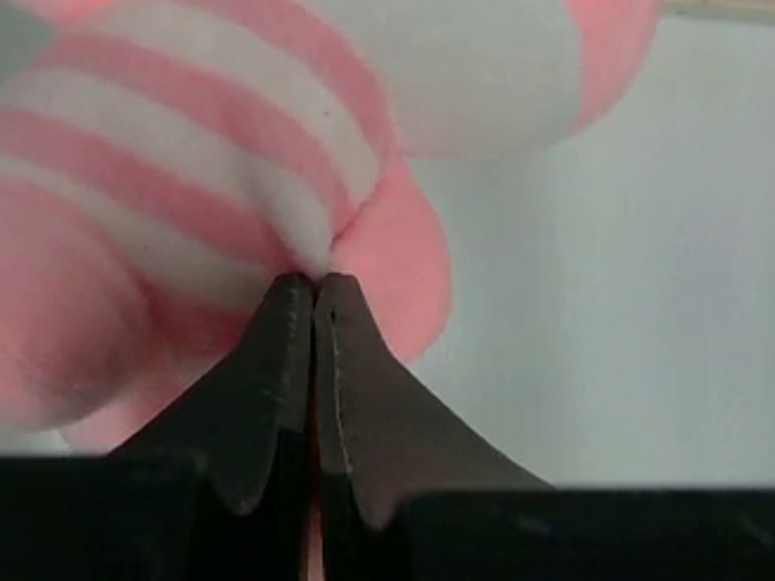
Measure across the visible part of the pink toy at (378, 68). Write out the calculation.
True size: about 10.6 cm
Edges: (24, 8), (606, 108)
Apparent size = sqrt((606 - 24)^2 + (108 - 8)^2) = 591 px
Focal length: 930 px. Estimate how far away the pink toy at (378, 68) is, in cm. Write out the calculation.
Depth = focal length * true size / apparent size = 930 * 10.6 / 591 = 16.7 cm
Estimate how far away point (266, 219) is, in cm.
14.2
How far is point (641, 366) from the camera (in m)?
0.501
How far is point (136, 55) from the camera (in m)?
0.147
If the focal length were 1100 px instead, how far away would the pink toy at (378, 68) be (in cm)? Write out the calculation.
Depth = focal length * true size / apparent size = 1100 * 10.6 / 591 = 19.7 cm
